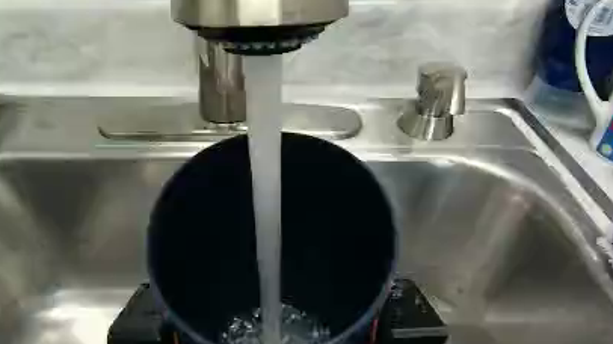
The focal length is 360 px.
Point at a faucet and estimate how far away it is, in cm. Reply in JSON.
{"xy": [428, 115], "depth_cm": 34.2}
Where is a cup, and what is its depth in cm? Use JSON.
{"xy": [209, 273], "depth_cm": 16.4}
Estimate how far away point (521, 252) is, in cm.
29.5
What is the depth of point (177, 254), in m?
0.137
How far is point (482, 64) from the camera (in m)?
0.395
